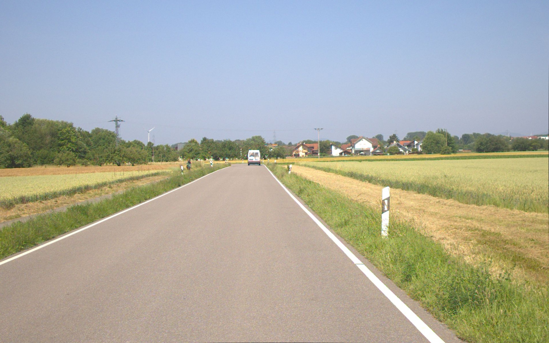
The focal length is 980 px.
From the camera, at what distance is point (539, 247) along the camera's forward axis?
70.0ft

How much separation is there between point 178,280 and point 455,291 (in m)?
4.03

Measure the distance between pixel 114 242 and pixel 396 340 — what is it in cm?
1112

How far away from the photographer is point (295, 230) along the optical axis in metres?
20.2

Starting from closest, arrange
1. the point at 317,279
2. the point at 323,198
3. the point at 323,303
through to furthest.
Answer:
1. the point at 323,303
2. the point at 317,279
3. the point at 323,198

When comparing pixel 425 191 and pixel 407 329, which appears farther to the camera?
pixel 425 191

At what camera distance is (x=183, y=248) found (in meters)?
16.5

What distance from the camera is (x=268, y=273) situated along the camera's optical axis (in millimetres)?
12769

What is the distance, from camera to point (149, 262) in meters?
14.4

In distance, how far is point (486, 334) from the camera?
812 cm

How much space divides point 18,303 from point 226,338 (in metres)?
3.49

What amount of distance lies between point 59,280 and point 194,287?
2.26 m

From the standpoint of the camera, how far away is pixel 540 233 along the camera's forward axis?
24.6m

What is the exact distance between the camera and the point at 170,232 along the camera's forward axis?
20346 millimetres

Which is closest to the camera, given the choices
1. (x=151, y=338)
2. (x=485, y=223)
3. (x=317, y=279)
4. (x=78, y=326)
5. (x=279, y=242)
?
(x=151, y=338)

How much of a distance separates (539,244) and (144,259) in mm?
10382

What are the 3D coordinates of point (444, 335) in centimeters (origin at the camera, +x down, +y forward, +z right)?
(141, 833, 146)

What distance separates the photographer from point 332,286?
459 inches

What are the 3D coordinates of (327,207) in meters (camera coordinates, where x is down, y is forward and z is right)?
(1.11, 27.60, 1.54)

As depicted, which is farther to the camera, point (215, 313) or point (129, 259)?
point (129, 259)

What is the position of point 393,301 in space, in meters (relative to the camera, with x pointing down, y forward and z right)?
(1.41, 10.43, 1.28)

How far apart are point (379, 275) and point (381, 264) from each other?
109 cm
